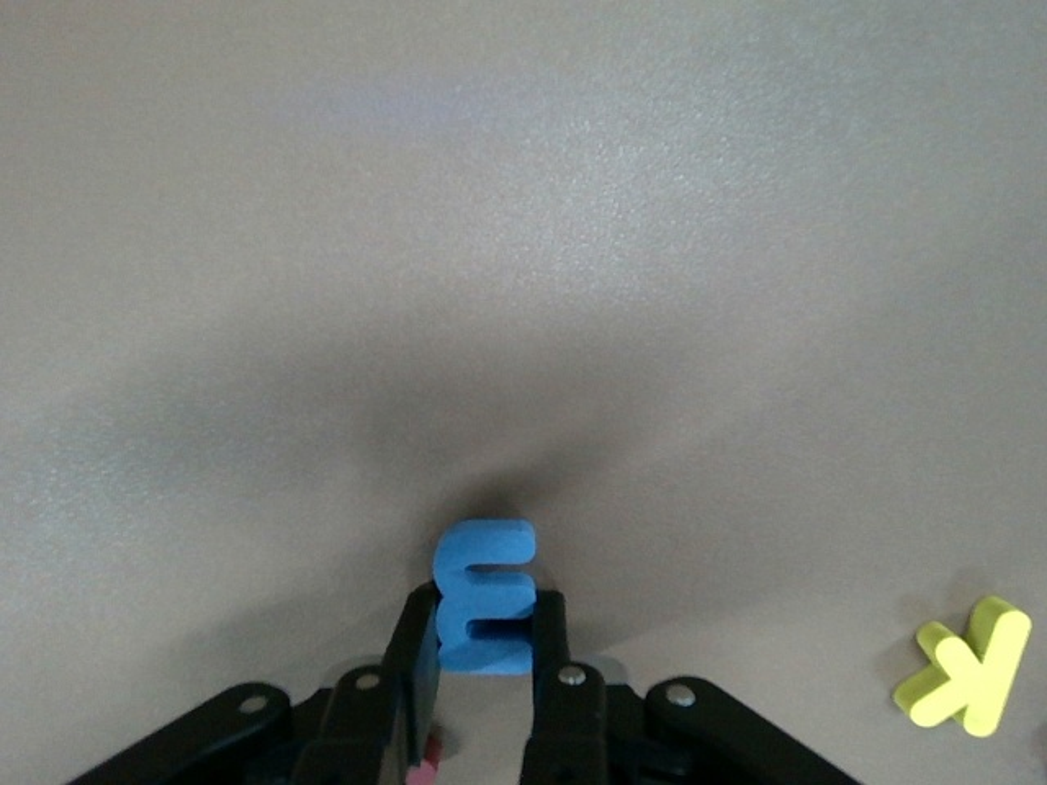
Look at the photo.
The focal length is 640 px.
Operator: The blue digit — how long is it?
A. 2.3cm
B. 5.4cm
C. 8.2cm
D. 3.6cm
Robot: D
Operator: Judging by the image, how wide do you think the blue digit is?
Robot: 2.1cm
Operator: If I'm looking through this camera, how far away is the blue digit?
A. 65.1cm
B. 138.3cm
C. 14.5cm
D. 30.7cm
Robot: C
